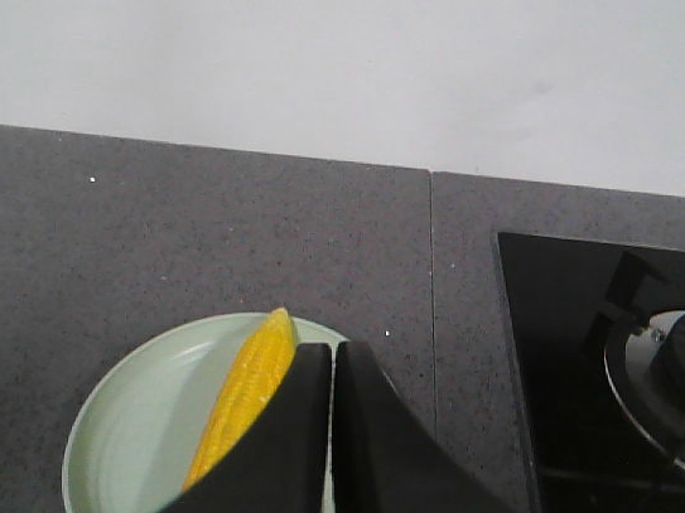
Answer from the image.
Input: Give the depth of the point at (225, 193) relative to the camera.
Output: 60.0 centimetres
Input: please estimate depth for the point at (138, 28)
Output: 59.1 centimetres
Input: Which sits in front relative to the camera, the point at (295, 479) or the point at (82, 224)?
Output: the point at (295, 479)
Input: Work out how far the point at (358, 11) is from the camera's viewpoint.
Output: 56.1 centimetres
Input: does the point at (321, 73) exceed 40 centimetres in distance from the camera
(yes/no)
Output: yes
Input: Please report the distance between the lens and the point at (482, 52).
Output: 57.2 centimetres
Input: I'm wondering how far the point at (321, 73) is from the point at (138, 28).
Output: 18.0 centimetres
